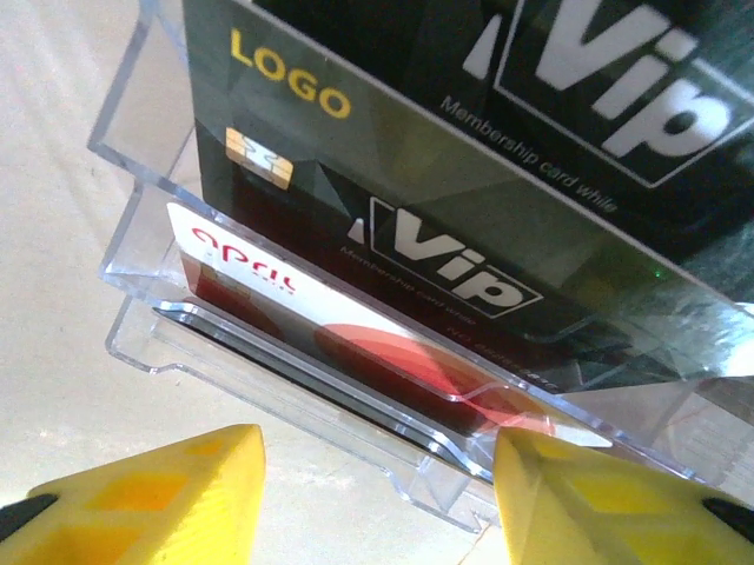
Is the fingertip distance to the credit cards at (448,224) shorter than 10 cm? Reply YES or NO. YES
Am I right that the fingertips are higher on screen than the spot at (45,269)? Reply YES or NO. NO
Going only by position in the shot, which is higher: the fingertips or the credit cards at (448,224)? the credit cards at (448,224)
